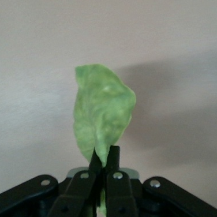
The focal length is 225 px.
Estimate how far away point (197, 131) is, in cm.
25.0
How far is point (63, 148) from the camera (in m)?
0.251
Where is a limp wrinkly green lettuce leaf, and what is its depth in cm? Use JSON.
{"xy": [103, 113], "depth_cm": 14.4}
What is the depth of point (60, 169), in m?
0.250
